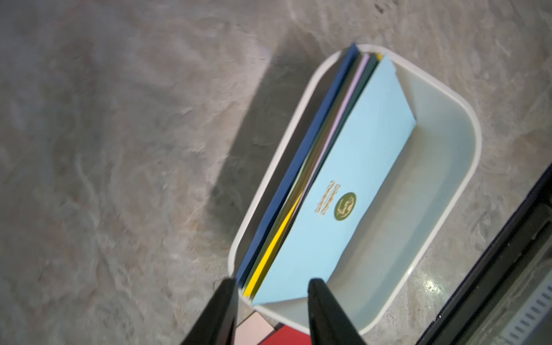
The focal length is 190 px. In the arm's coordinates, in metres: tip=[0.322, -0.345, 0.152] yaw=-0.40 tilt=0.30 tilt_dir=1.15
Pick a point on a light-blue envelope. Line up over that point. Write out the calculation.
Light-blue envelope: pixel (358, 167)
Spot straight below the gripper: (271, 221)
Error right in the picture ≈ 0.081 m
Error up in the picture ≈ 0.042 m
Picture right, in the arm's axes = (cos(yaw), sin(yaw)) = (cos(-0.40), sin(-0.40)) = (0.921, -0.389)
Picture up, in the arm's axes = (-sin(yaw), cos(yaw)) = (0.389, 0.921)
Move = error right * picture right + error up * picture up = 0.081 * (0.921, -0.389) + 0.042 * (0.389, 0.921) = (0.091, 0.007) m
Goal = tip + move = (0.322, -0.345) + (0.091, 0.007) = (0.413, -0.338) m
Distance to move = sqrt(0.091^2 + 0.007^2) = 0.091 m
Lined up already (within 0.02 m)? 0.091 >= 0.02, so no
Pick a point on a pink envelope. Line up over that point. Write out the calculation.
Pink envelope: pixel (253, 328)
Spot straight below the gripper: (271, 221)
Error right in the picture ≈ -0.026 m
Error up in the picture ≈ -0.178 m
Picture right, in the arm's axes = (cos(yaw), sin(yaw)) = (cos(-0.40), sin(-0.40)) = (0.921, -0.389)
Picture up, in the arm's axes = (-sin(yaw), cos(yaw)) = (0.389, 0.921)
Move = error right * picture right + error up * picture up = -0.026 * (0.921, -0.389) + (-0.178) * (0.389, 0.921) = (-0.093, -0.154) m
Goal = tip + move = (0.322, -0.345) + (-0.093, -0.154) = (0.229, -0.499) m
Distance to move = sqrt((-0.093)^2 + (-0.154)^2) = 0.180 m
Lined up already (within 0.02 m)? 0.180 >= 0.02, so no
